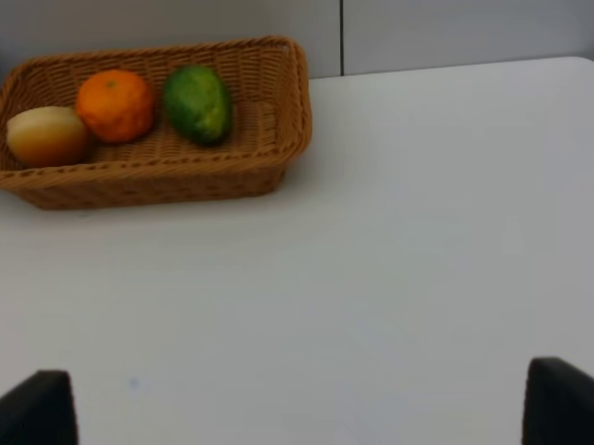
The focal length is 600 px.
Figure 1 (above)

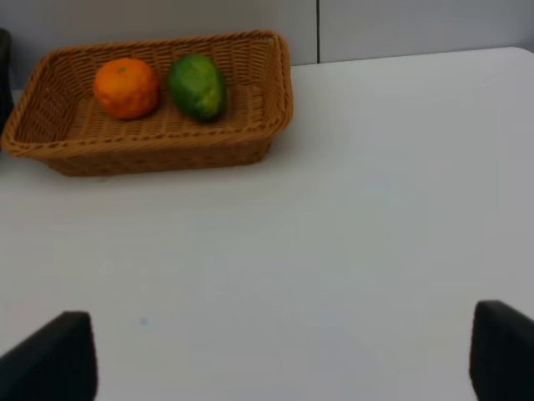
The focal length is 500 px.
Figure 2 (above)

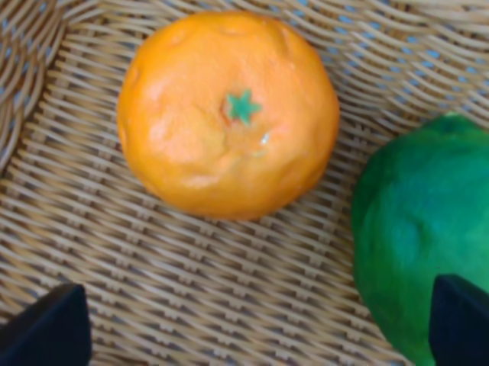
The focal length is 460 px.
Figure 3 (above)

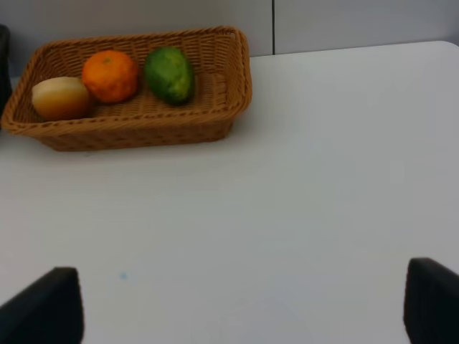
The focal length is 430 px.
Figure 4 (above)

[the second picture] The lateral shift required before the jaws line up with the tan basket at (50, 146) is 20.8 cm left.
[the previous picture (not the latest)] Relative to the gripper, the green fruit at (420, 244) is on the right.
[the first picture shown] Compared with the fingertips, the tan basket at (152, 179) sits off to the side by 10.6 cm left.
